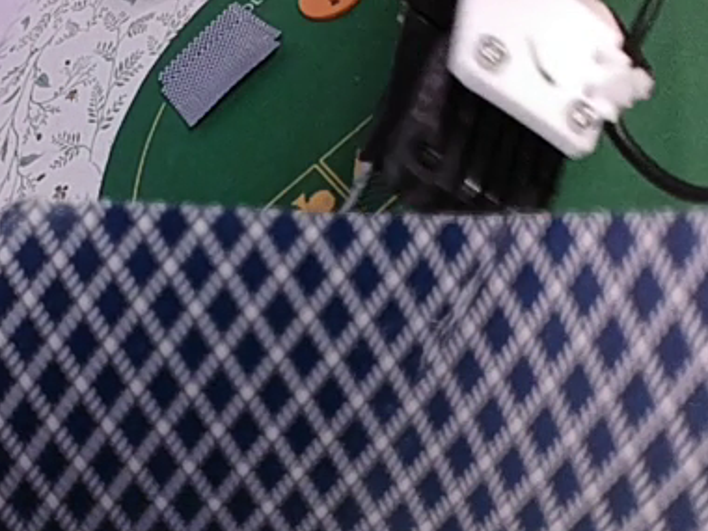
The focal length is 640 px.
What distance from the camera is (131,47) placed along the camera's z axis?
0.498m

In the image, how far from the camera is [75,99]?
0.496 metres

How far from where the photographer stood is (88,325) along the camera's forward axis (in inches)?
1.98

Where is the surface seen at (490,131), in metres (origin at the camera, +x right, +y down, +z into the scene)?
(0.030, -0.028, 0.131)

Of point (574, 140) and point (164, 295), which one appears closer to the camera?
point (164, 295)

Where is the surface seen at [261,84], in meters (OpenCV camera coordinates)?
(-0.061, -0.123, 0.417)

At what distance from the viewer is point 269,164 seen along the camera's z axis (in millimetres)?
386

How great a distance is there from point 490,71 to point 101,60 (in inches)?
18.81

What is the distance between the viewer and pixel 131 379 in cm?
5.1

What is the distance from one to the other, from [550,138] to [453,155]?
0.072ft

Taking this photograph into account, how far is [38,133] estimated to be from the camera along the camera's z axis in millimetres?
499

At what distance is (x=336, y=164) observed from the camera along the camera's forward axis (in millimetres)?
368

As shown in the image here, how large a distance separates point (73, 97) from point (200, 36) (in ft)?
0.456

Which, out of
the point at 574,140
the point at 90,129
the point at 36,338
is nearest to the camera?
the point at 36,338

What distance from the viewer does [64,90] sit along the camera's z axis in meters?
0.510

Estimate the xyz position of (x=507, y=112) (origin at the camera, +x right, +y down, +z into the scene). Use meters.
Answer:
(0.033, -0.032, 0.130)

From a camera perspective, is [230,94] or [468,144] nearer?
[468,144]

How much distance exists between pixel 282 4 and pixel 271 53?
2.11 inches

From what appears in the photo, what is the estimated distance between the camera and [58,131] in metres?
0.488

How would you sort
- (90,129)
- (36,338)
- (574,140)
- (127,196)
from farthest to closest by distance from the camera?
(90,129)
(127,196)
(574,140)
(36,338)

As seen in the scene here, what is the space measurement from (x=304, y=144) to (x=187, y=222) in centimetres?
34.0

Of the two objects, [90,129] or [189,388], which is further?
[90,129]

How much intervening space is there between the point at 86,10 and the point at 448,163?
1.837 ft
